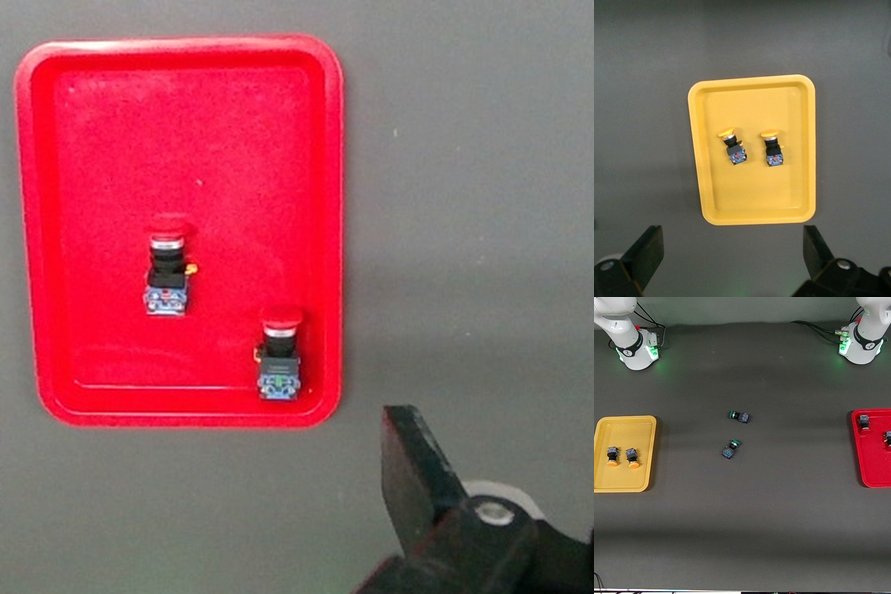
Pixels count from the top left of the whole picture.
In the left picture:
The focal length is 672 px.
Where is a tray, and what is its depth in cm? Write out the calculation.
Pixel: (88, 157)
Endpoints: (179, 40), (179, 425)
Span in pixels = 425 - 40 = 385 px
Physical span ~ 33.2 cm
Distance = focal length * physical span / span in pixels = 672 * 33.2 / 385 = 57.9 cm
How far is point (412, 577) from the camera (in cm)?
8.4
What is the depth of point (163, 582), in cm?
64.7
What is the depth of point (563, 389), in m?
0.591
